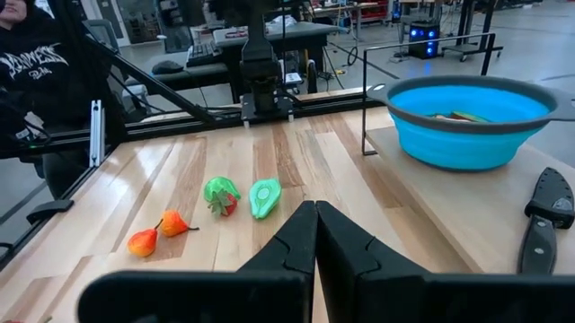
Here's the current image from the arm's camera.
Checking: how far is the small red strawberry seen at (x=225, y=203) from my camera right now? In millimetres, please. About 406 millimetres
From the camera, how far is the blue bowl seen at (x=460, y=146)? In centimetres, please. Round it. About 33 centimetres
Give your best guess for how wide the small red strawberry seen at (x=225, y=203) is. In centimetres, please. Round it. About 3 centimetres
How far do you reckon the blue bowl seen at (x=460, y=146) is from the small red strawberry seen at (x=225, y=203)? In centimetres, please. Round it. About 30 centimetres
